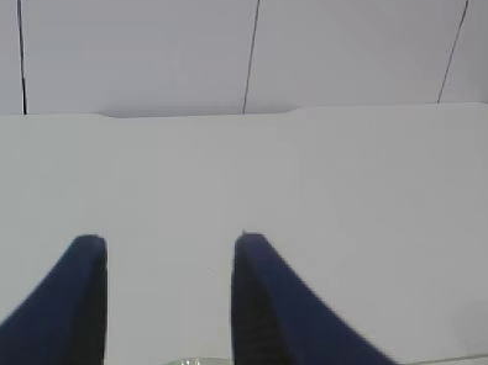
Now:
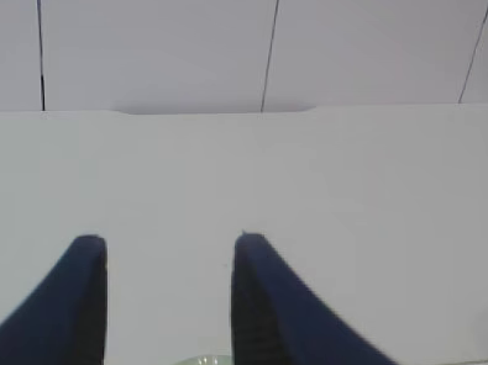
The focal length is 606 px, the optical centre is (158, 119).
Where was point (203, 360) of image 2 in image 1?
[185, 363]
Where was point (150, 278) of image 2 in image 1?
[133, 280]
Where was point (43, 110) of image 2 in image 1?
[25, 113]
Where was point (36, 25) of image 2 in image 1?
[17, 28]
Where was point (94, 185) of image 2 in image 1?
[77, 188]
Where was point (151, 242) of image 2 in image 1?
[134, 244]
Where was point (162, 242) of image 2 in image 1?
[145, 244]
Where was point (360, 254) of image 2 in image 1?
[341, 253]
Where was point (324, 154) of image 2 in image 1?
[306, 155]
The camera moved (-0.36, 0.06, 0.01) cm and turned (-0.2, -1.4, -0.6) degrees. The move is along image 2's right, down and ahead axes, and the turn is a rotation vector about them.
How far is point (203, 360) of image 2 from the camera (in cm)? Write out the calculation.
Match in image 1: (185, 363)
Lens distortion: small
Corrected for the turn = (185, 363) rotated by (0.2, 1.4, 0.6) degrees = (197, 361)
Parallax in x = 197 - 203 = -6 px, too small to triangulate
Estimated depth ~ 53.3 cm
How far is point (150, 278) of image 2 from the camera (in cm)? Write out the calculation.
Match in image 1: (133, 280)
Lens distortion: small
Corrected for the turn = (133, 280) rotated by (0.2, 1.4, 0.6) degrees = (146, 277)
Parallax in x = 146 - 150 = -4 px, too small to triangulate
Estimated depth ~ 65.2 cm
